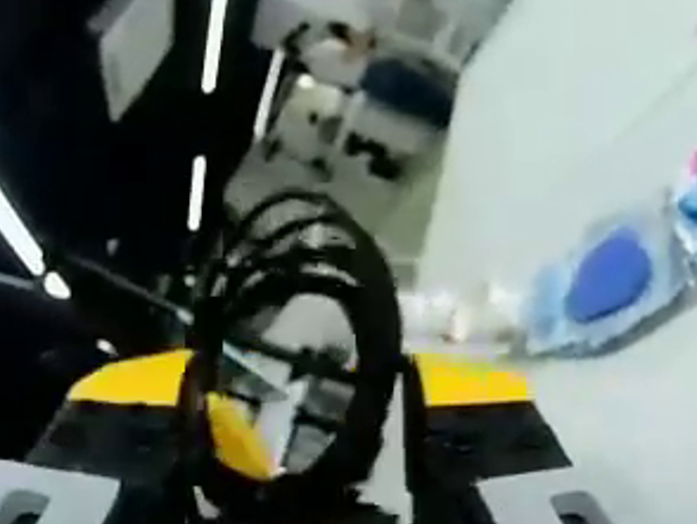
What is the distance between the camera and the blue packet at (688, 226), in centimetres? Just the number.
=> 30.9
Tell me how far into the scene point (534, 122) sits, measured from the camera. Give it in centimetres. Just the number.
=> 70.2
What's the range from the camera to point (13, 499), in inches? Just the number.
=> 2.2
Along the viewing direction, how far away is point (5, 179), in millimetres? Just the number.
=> 2712
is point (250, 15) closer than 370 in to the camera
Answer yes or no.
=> yes
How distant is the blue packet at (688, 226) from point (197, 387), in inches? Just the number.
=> 13.9
